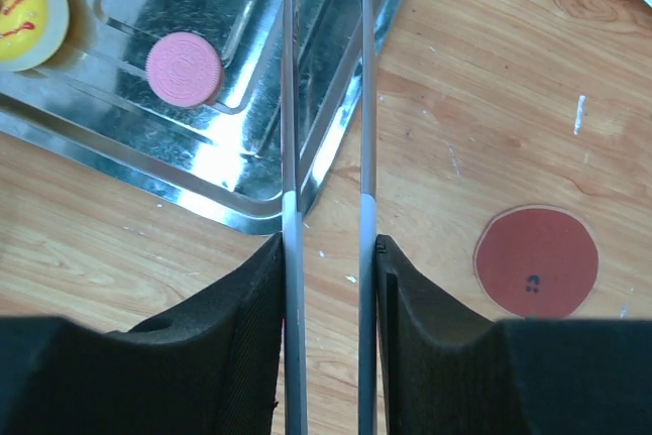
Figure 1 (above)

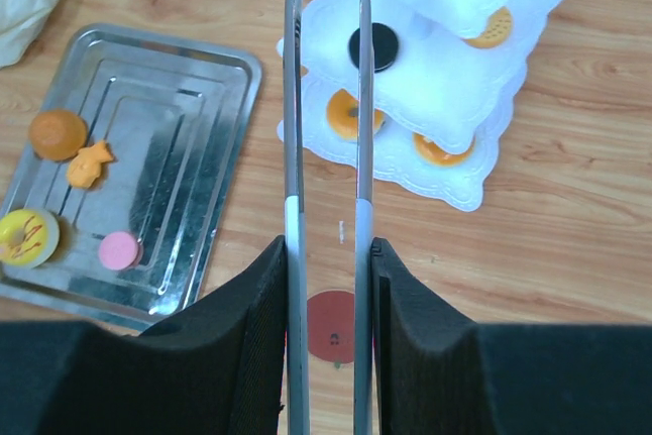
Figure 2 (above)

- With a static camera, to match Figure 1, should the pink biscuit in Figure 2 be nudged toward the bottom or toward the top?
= toward the top
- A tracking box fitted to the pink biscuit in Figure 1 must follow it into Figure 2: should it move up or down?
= down
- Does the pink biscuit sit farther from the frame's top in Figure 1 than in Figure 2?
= no
